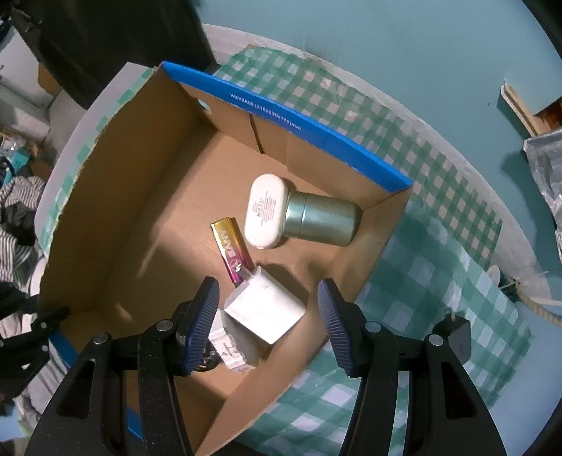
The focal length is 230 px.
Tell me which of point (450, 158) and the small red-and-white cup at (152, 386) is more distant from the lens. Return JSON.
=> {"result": null}
please estimate depth for point (110, 282)
[cm] Return JSON.
=> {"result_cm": 22}
What is the depth value of the small white carton at (232, 345)? [cm] Return JSON.
=> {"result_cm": 17}
Is the separation between the cardboard box at (104, 223) and the camera under 9 centimeters? Return JSON.
=> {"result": false}
